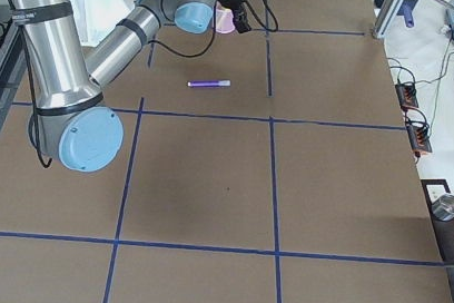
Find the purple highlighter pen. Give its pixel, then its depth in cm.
(216, 84), 131.8 cm
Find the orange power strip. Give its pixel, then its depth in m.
(407, 95), 1.375 m
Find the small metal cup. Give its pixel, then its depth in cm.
(447, 207), 109.5 cm
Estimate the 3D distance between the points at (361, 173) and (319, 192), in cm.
13.6
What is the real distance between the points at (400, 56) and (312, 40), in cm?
37.3
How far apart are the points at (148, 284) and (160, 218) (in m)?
0.165
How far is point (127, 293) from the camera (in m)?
0.956
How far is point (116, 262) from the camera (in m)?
0.996
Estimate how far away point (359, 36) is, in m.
1.448
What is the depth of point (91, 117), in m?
0.678
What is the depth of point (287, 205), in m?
1.083
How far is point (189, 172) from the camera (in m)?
1.135
